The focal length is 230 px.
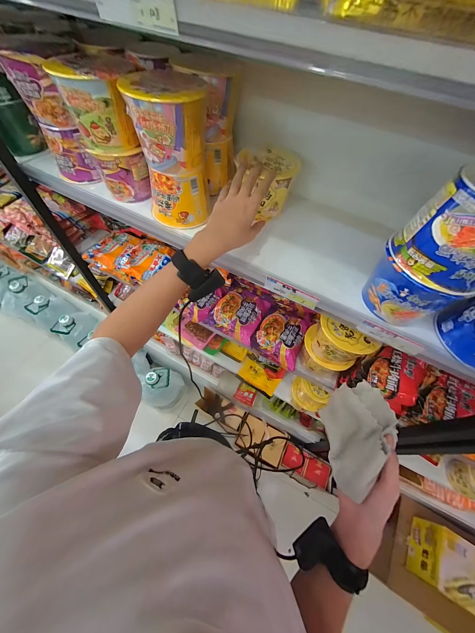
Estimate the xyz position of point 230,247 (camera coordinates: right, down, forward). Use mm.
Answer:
(-12, -115, 380)

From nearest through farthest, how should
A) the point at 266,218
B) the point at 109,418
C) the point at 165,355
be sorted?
the point at 109,418
the point at 266,218
the point at 165,355

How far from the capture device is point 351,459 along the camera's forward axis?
0.35 m

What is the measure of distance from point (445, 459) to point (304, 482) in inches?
24.44

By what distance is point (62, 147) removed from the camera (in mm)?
494

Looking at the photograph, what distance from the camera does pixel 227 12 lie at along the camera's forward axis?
0.739 ft

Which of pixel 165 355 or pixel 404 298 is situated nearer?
pixel 404 298

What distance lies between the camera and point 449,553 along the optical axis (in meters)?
0.88

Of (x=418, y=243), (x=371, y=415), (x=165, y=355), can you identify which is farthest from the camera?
(x=165, y=355)

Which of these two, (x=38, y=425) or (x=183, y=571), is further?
(x=38, y=425)

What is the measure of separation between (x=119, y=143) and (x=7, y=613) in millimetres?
575

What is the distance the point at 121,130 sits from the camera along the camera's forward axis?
0.41 meters

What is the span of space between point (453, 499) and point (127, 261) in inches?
54.25

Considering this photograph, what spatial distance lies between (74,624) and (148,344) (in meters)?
1.25

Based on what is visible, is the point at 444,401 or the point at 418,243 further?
the point at 444,401

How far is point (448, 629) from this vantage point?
969 mm

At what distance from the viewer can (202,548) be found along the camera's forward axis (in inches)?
8.37

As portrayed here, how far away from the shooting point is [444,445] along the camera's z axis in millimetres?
517

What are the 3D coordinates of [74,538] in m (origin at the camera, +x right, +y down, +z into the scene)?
(-0.113, 0.154, 0.159)

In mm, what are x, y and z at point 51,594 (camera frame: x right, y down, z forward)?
(-109, 164, 135)

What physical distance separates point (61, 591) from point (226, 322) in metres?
0.54

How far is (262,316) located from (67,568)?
0.57 meters

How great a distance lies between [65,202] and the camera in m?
0.77
